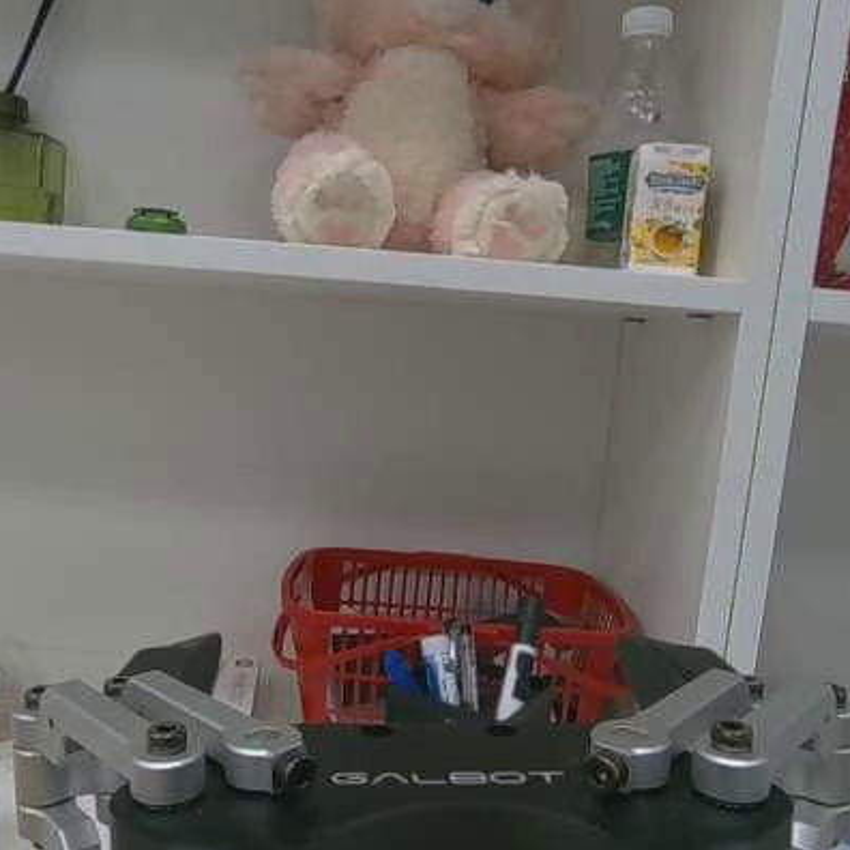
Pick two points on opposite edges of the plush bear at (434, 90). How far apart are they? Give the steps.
True span ≈ 23.6 cm
Opposite edges: (245, 75), (586, 102)
Span in pixels = √((586 - 245)² + (102 - 75)²) = 342 px
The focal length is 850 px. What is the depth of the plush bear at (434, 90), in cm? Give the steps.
Depth = focal length · true span / span in pixels = 850 · 23.6 / 342 = 58.7 cm
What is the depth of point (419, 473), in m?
0.721
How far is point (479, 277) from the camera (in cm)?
46.5
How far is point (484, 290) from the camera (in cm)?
46.8
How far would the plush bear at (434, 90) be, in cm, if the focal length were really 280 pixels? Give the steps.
Depth = focal length · true span / span in pixels = 280 · 23.6 / 342 = 19.3 cm
